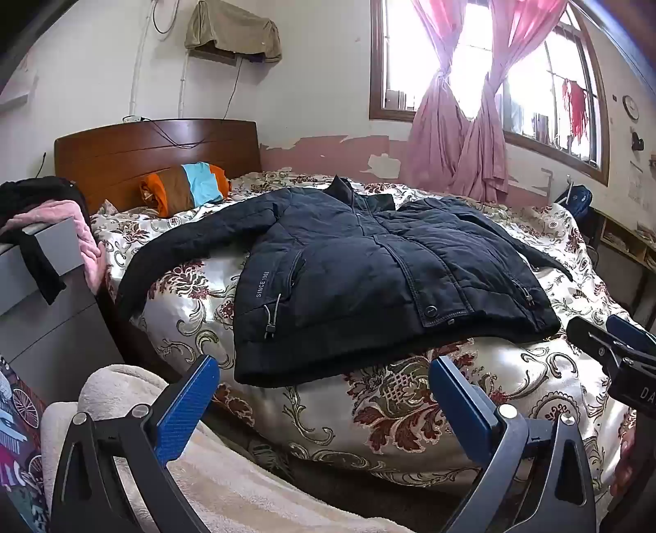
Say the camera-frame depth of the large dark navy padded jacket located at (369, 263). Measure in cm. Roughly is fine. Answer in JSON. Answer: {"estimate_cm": 32}
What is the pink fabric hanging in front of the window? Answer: a pair of curtains
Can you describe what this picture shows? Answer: A dark padded jacket is spread out on a bed with patterned bedding in a bedroom, with gripper jaws reaching in from the bottom and right edges.
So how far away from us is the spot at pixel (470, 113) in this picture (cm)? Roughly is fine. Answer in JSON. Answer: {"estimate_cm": 108}
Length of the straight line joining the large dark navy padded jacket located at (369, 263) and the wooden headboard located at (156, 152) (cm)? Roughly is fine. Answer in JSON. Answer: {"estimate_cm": 128}
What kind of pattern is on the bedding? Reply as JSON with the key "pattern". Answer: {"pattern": "floral with scrolls"}
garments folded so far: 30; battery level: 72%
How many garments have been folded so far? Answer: 30 garments
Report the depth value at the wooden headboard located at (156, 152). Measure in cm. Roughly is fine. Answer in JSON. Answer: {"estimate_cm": 95}
